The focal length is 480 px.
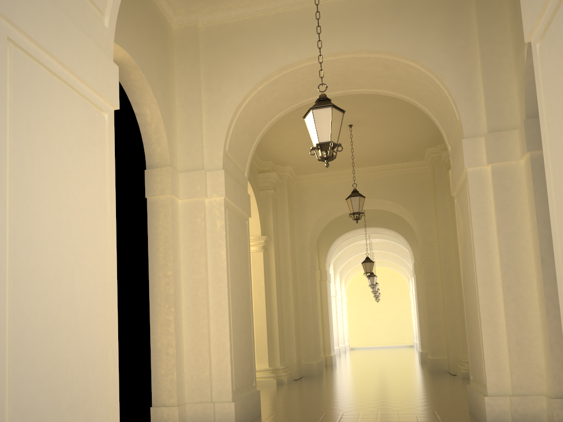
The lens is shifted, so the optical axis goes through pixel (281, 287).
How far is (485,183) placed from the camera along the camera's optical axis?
6700 millimetres

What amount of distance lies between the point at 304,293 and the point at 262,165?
4.26m

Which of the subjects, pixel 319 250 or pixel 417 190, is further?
pixel 319 250

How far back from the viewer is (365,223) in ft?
65.7

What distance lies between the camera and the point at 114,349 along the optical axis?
4219 millimetres

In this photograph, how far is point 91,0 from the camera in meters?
4.22

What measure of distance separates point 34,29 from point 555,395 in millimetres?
6533

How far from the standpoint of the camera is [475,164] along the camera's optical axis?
22.0 feet

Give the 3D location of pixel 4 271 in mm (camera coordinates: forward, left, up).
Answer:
(3063, 1761, 106)

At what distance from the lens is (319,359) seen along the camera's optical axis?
16.4 m

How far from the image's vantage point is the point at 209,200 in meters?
7.57

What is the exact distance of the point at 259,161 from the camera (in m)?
14.3

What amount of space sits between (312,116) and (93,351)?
3.52m

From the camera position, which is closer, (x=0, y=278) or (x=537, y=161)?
(x=0, y=278)

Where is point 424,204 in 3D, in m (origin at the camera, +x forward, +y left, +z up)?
(15.17, -4.51, 2.64)

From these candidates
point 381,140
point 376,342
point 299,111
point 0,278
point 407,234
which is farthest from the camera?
point 376,342

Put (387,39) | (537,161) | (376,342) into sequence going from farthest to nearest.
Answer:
1. (376,342)
2. (387,39)
3. (537,161)

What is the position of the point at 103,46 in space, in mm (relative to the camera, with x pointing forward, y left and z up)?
(4392, 1627, 2203)

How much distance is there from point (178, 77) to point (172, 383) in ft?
15.9

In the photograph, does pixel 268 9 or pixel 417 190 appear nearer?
pixel 268 9

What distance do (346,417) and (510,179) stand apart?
4291mm

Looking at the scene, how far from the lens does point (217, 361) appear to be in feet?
24.0

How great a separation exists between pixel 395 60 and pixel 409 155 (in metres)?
7.62
